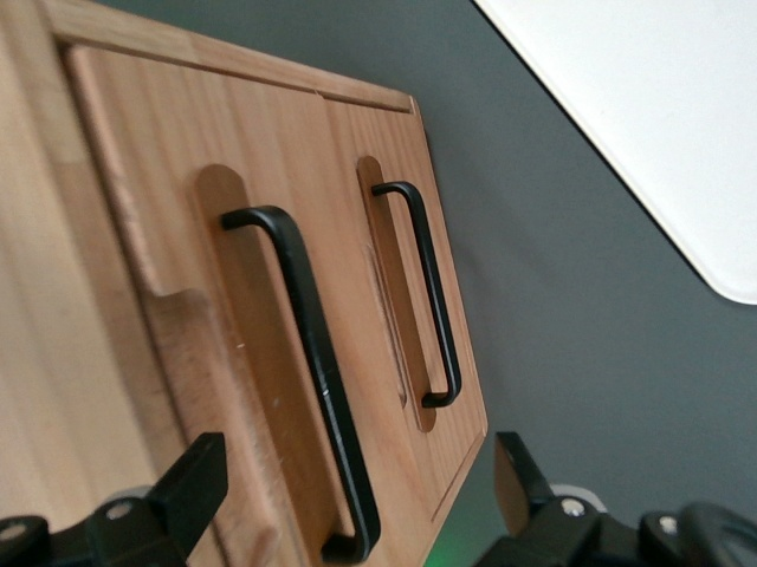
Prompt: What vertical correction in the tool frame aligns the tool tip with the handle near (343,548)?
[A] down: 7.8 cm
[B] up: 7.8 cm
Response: [A] down: 7.8 cm

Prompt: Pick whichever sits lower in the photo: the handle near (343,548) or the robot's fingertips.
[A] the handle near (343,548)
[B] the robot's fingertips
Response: [A] the handle near (343,548)

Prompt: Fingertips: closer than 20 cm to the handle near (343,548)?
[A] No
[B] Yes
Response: [B] Yes

